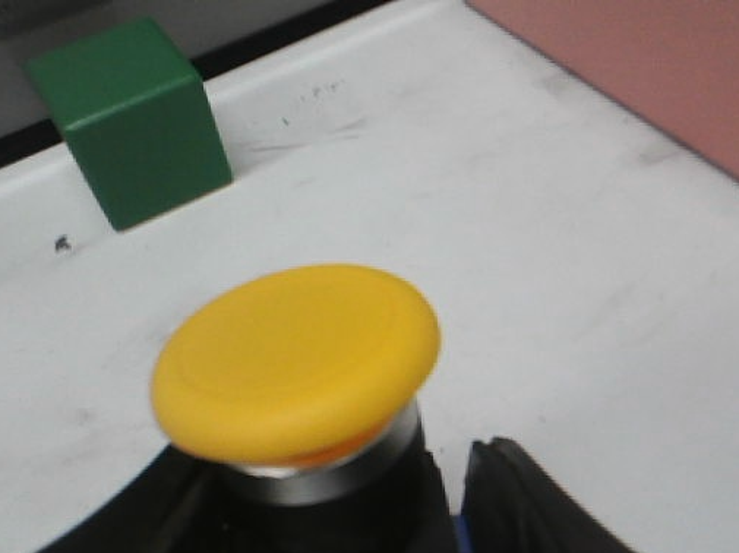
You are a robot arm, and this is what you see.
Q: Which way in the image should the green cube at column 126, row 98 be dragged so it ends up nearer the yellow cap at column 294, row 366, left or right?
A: Right.
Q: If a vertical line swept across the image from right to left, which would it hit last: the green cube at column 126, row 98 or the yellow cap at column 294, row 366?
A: The green cube.
